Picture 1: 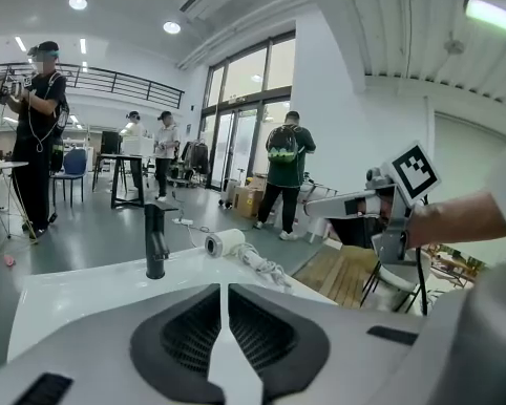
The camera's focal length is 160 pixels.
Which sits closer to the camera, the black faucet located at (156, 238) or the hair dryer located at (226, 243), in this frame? the black faucet
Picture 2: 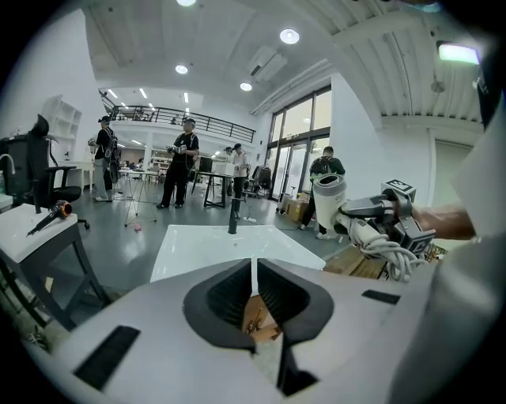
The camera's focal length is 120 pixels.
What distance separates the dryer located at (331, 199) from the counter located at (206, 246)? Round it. 0.4 metres
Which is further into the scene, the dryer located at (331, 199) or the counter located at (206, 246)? the counter
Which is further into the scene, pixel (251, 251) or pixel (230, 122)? pixel (230, 122)
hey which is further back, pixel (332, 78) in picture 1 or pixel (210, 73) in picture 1 pixel (210, 73) in picture 1
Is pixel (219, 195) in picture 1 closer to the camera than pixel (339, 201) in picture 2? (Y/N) N
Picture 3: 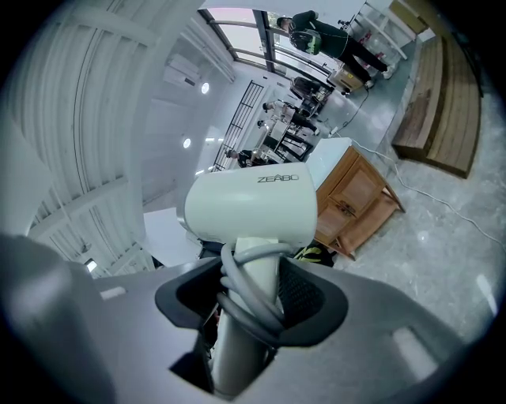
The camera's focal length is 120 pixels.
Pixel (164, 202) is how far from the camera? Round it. 6.7 metres
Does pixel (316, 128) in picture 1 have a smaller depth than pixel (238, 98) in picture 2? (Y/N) Y
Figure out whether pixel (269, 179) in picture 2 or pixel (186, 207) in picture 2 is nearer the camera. pixel (186, 207) in picture 2
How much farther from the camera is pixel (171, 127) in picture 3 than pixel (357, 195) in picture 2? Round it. 2.7 metres
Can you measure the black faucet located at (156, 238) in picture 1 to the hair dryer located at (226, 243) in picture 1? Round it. 0.2 metres
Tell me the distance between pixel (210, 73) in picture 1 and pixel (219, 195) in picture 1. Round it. 4.5 metres
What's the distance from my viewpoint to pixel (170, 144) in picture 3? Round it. 5.2 metres
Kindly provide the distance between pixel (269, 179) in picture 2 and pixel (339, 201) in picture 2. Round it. 4.8 metres
